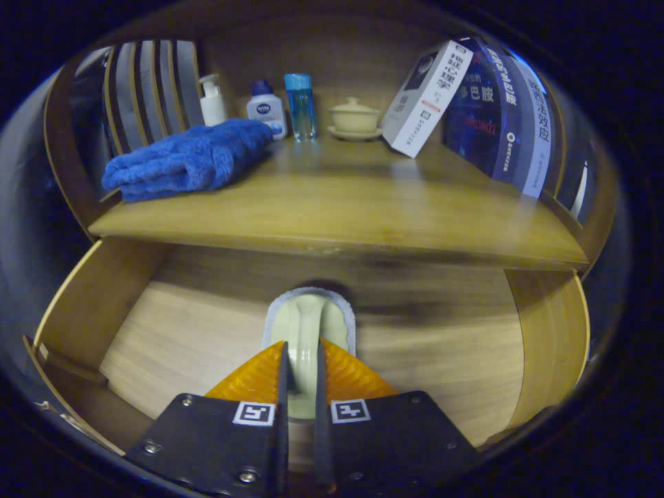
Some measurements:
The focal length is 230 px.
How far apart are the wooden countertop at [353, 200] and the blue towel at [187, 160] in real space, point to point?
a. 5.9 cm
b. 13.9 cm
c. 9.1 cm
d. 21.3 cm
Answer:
b. 13.9 cm
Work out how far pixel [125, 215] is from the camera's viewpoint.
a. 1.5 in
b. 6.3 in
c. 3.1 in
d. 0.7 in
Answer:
b. 6.3 in
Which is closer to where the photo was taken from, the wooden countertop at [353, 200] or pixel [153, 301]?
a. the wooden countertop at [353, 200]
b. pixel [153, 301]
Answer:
a. the wooden countertop at [353, 200]
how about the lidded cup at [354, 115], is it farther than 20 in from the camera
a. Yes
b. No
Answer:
b. No
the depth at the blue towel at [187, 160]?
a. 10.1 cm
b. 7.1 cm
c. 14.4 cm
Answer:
c. 14.4 cm
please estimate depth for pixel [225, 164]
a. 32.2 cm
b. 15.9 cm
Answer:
b. 15.9 cm
